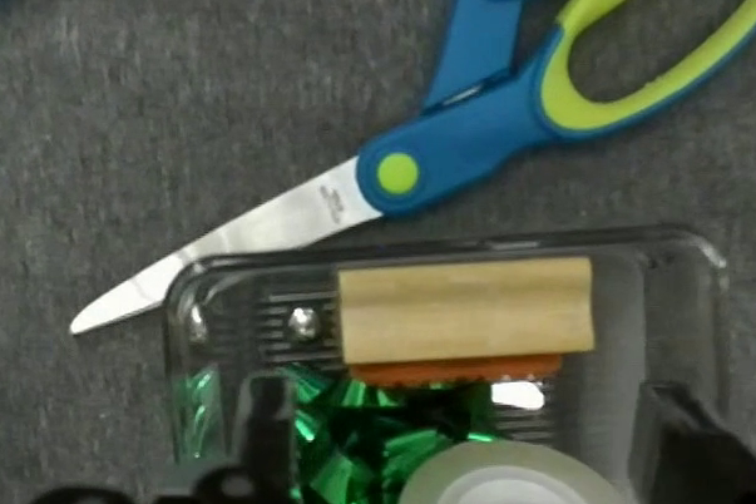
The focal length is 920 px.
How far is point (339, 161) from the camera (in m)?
0.234
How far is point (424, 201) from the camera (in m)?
0.225
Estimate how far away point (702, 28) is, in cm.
22.7
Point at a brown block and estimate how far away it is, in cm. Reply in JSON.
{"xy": [464, 310], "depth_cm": 18.5}
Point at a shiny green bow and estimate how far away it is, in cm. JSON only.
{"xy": [337, 477], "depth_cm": 22.3}
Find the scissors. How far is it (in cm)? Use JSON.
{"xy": [459, 147], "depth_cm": 22.3}
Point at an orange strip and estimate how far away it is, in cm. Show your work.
Location: (453, 371)
Opposite edges: (357, 377), (558, 366)
Size in pixels = √((558 - 357)² + (377 - 366)²) = 201 px
Real size ≈ 4.3 cm
Distance = focal length × real size / size in pixels = 920 × 4.3 / 201 = 19.7 cm
